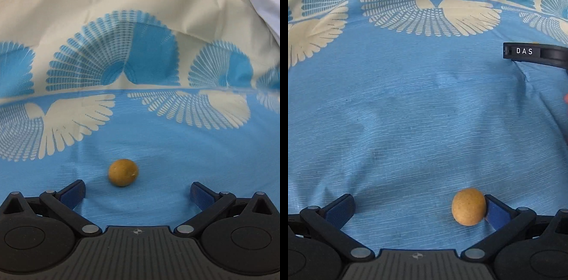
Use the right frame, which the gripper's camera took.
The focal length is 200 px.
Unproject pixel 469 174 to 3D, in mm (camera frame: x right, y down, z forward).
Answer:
(35, 28, 157)

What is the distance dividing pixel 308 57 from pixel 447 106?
230 mm

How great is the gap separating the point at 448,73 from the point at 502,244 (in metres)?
0.194

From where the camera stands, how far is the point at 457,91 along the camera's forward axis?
20.3 cm

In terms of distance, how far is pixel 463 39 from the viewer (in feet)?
0.853

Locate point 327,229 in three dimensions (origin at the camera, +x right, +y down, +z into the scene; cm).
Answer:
(-4.4, 3.9, 7.0)

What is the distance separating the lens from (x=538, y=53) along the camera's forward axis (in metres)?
0.173

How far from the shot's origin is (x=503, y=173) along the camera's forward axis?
15.8 cm

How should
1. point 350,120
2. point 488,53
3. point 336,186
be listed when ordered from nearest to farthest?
point 336,186
point 350,120
point 488,53

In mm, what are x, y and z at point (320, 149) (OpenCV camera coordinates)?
(-101, 8, 164)

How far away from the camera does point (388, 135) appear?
6.80 inches

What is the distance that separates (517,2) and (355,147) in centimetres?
48.3

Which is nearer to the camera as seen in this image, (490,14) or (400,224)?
(400,224)

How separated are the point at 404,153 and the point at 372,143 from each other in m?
0.031

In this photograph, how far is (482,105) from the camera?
19.5cm

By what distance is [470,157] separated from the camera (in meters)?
0.165

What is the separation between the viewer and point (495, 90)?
207 mm

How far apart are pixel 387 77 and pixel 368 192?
0.132 metres

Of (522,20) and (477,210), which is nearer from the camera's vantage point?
(477,210)

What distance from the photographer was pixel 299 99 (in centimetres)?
19.7

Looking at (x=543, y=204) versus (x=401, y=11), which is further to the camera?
(x=401, y=11)

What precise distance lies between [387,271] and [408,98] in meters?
0.169

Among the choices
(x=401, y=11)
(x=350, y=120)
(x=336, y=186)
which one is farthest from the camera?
(x=401, y=11)
